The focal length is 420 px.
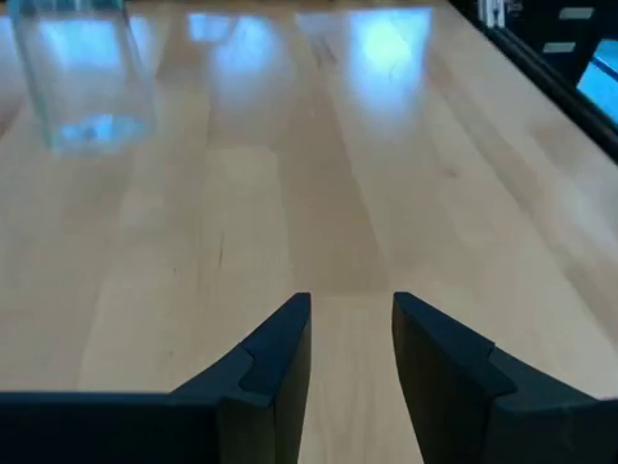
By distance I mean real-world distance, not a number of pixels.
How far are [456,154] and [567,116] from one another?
0.119 metres

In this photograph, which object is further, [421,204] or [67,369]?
[421,204]

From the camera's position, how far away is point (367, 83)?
35.8 cm

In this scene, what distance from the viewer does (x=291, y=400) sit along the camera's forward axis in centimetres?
7.0

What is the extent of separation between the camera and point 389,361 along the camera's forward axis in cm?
18.1

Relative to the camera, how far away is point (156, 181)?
0.260 meters

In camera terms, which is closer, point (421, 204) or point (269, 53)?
point (421, 204)

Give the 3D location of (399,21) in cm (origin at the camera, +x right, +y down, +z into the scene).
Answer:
(10.1, -23.3, 46.1)

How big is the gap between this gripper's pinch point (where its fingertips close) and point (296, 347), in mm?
38

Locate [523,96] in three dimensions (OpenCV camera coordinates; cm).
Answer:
(18.2, -11.5, 35.2)

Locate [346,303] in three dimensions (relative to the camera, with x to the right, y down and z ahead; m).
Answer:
(0.018, 0.035, 0.201)

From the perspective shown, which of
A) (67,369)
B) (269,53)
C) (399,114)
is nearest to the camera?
(67,369)

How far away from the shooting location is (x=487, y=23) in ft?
1.490

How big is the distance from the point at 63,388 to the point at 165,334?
44 mm

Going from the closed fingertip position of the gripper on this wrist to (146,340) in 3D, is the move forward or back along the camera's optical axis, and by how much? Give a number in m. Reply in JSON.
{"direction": "forward", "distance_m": 0.075}

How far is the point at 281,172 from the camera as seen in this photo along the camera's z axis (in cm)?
27.0

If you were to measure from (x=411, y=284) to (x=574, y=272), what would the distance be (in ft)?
0.295

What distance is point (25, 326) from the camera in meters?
0.187

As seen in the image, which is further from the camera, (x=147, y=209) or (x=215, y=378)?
(x=147, y=209)

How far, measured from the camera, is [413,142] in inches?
11.70

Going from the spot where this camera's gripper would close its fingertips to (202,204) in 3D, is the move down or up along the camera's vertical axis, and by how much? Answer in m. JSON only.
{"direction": "up", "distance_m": 0.036}

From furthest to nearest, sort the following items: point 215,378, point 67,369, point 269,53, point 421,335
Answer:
point 269,53
point 67,369
point 421,335
point 215,378

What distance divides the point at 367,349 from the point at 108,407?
16.0 centimetres

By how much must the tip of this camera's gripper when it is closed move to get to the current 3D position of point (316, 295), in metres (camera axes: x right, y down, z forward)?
(-0.007, 0.011, 0.095)

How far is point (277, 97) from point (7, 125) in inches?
7.79

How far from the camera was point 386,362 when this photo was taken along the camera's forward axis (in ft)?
0.592

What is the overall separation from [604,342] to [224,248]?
0.624ft
